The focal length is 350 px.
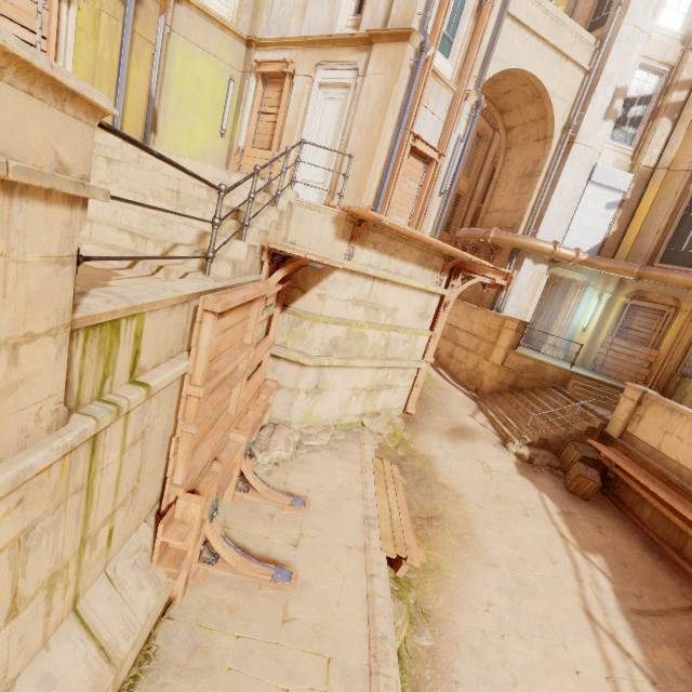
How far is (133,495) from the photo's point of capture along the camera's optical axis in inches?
127

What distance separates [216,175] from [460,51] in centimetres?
857

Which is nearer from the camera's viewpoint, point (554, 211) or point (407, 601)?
point (407, 601)

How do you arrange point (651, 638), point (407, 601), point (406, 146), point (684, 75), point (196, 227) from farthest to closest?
point (684, 75), point (406, 146), point (651, 638), point (407, 601), point (196, 227)

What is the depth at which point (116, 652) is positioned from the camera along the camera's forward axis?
2926 millimetres

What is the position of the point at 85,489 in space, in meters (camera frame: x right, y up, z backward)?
(-1.83, -1.01, -2.44)

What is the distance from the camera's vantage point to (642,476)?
786 cm

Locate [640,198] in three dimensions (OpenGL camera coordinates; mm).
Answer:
(11509, 5765, -13516)

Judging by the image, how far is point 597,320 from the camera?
14125 mm

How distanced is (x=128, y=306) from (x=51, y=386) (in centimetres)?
67

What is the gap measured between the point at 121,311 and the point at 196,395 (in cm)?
138

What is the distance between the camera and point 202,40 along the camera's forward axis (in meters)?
10.2

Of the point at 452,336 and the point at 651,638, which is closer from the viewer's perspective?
the point at 651,638

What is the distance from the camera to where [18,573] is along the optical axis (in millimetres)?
2010

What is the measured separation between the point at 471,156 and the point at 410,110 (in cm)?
1723

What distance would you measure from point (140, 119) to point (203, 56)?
4.74m

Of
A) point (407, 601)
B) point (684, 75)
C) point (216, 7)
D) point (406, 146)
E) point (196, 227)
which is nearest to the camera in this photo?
point (196, 227)

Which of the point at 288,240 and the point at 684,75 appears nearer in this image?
the point at 288,240

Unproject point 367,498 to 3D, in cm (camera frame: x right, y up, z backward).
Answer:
(40, -293, -663)

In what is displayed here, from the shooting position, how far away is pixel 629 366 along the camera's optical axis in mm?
13422

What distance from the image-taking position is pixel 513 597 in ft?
20.1

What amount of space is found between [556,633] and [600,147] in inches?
610

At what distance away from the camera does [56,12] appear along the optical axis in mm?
6086
